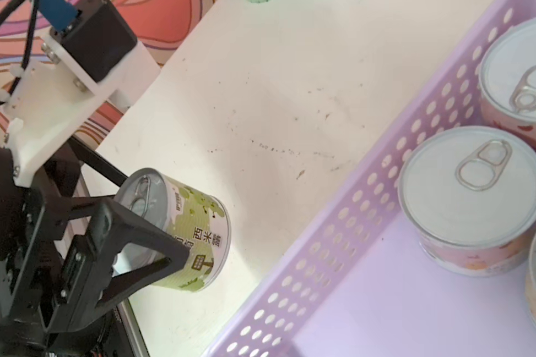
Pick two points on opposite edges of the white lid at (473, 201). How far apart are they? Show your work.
Physical span: about 7.3 cm
Edges: (473, 126), (473, 246)
Apparent span = 246 - 126 = 120 px
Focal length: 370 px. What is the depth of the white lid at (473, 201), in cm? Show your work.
Depth = focal length * physical span / apparent span = 370 * 7.3 / 120 = 22.5 cm
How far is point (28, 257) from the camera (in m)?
0.180
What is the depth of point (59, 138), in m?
0.186
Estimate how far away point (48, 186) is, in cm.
18.4
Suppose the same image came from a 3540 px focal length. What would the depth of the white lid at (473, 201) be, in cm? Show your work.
Depth = focal length * physical span / apparent span = 3540 * 7.3 / 120 = 215.3 cm
